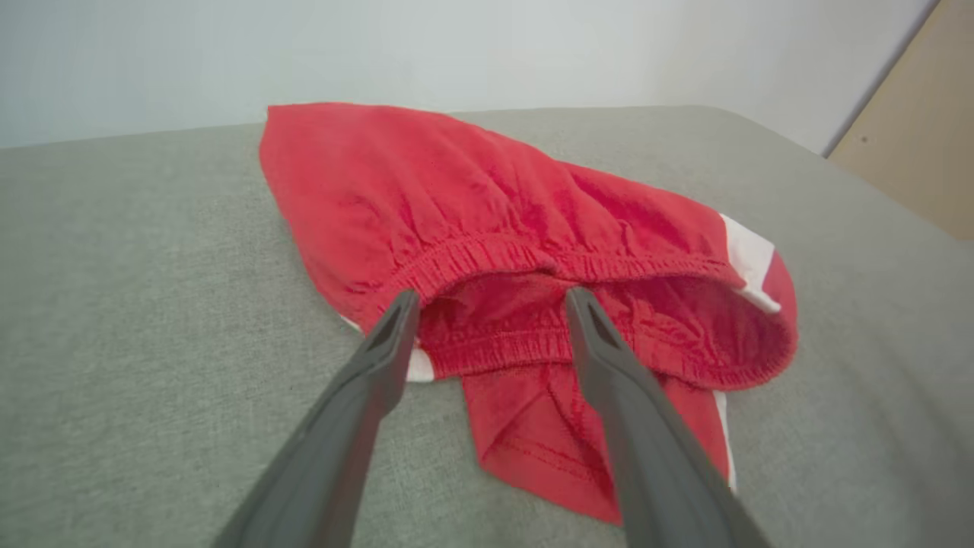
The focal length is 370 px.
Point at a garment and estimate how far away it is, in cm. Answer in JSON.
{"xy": [488, 206], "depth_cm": 15.6}
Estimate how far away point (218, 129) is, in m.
0.302
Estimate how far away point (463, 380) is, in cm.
17.0
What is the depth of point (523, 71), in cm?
55.7
